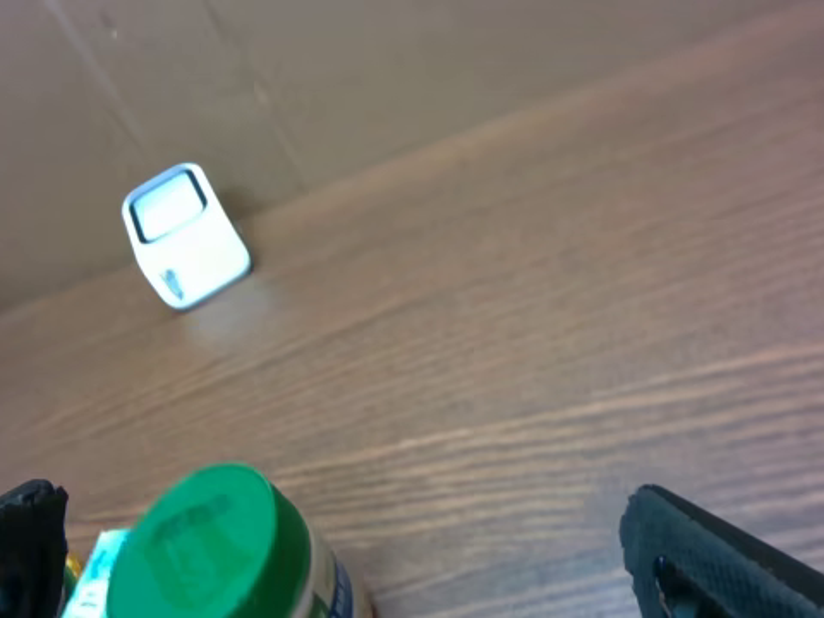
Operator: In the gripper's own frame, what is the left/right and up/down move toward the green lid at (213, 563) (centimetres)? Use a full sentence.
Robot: The gripper should go 5 cm to the left and 8 cm down.
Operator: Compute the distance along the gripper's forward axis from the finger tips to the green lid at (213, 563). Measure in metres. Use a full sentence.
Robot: Depth-wise, along the approach, the green lid at (213, 563) lies in front of the fingers by 0.05 m.
